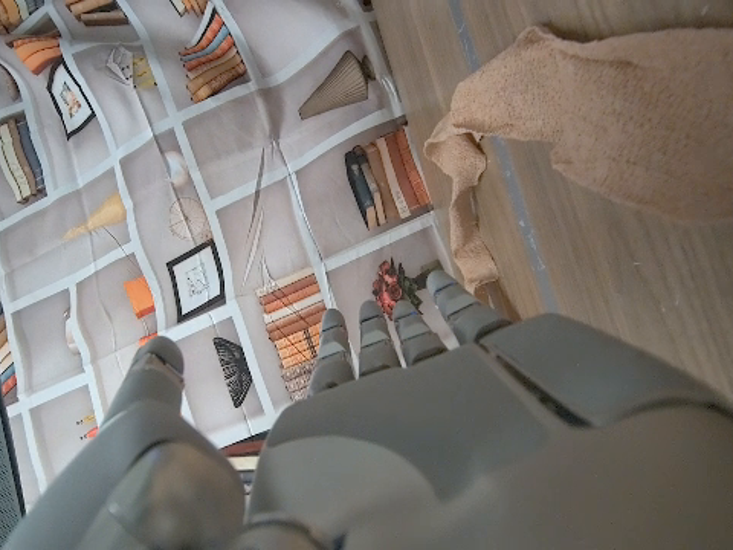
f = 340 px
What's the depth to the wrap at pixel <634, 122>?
~14.7 centimetres
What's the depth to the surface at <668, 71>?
~14.2 centimetres
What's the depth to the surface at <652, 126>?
~14.3 centimetres
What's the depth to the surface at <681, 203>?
~12.8 centimetres
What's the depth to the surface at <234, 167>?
~56.3 centimetres
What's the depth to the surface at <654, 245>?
~17.2 centimetres
